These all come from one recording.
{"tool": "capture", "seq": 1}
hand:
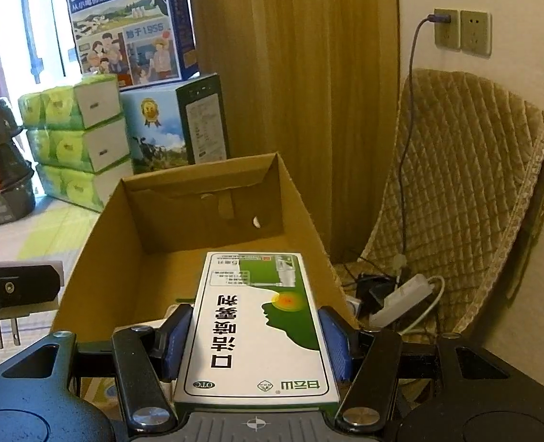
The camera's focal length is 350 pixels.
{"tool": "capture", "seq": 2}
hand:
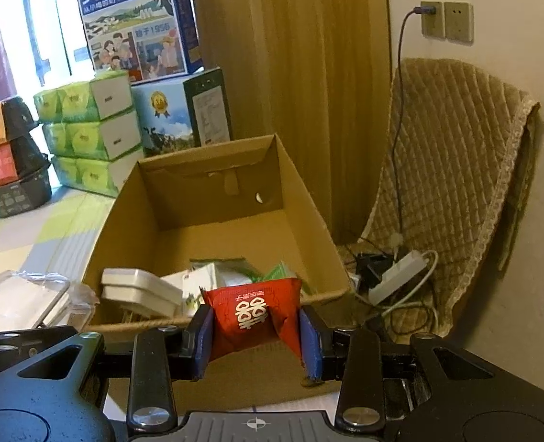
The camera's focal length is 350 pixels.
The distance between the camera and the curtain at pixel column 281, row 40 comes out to 0.783 m.
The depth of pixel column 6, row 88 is 1.243 m.
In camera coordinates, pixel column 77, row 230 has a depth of 0.603 m.
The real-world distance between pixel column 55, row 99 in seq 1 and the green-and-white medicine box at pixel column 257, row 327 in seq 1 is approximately 0.615 m.
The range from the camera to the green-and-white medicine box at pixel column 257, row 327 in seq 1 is 0.119 m.
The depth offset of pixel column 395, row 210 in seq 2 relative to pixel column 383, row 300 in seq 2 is 0.124 m.
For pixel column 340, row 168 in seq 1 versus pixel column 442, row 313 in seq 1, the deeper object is pixel column 340, row 168 in seq 1.
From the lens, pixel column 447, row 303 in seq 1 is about 0.676 m away.
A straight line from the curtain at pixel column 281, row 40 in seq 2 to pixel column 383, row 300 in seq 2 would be 0.649 m long.
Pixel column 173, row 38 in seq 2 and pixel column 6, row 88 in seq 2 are 1.224 m apart.
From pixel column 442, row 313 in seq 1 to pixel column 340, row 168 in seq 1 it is 0.450 m.
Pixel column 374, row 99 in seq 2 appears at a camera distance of 0.929 m.
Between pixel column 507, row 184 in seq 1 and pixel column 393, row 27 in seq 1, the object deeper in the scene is pixel column 393, row 27 in seq 1.
